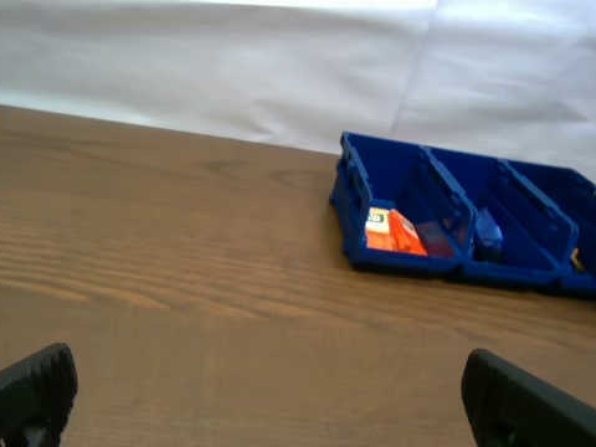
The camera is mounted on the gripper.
Q: In a straight line, how far is the blue tray at x=438, y=184 from the fingertips? Use millimeters. A rough figure will do. Reply in plain English.
A: Straight-line range from the fingertips to the blue tray at x=438, y=184: 374 mm.
